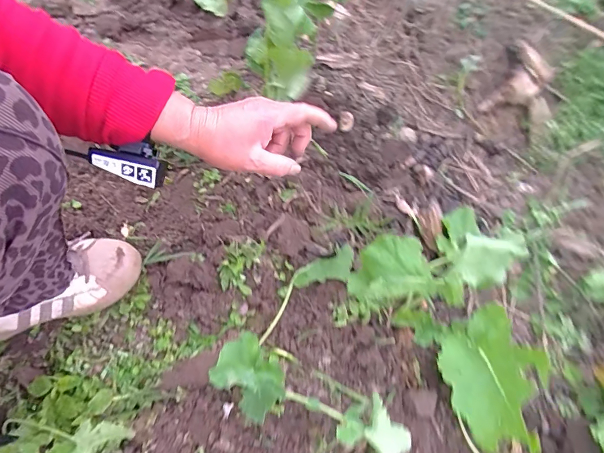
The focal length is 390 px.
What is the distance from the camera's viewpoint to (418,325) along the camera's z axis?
18.92 inches

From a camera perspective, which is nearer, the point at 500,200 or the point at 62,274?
the point at 62,274

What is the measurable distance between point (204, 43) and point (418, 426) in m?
0.754

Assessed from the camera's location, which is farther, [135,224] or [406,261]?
[135,224]

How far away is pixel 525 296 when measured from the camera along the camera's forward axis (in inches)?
22.72

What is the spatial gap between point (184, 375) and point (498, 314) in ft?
1.278

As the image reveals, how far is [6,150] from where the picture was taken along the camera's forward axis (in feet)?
0.694

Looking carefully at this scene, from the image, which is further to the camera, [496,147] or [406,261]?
[496,147]

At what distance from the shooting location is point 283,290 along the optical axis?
0.527 meters

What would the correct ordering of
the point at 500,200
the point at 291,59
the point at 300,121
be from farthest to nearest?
the point at 500,200 → the point at 291,59 → the point at 300,121

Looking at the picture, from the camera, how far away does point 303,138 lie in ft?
1.376

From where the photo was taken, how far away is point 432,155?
65.4 cm

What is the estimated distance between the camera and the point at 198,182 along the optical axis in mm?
609

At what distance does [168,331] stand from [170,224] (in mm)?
159

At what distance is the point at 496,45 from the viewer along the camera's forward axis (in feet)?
2.243

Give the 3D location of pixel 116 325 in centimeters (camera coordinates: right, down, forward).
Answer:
(-24.5, 13.1, 51.1)

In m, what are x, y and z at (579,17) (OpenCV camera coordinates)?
(0.475, -0.358, 0.665)

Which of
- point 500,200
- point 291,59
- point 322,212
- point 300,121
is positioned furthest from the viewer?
point 500,200

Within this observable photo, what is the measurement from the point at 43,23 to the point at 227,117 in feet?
0.547

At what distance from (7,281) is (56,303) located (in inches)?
8.90

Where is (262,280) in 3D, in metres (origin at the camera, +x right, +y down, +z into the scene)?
(-0.056, 0.076, 0.546)

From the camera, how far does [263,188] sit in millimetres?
608

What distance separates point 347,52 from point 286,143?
433 millimetres
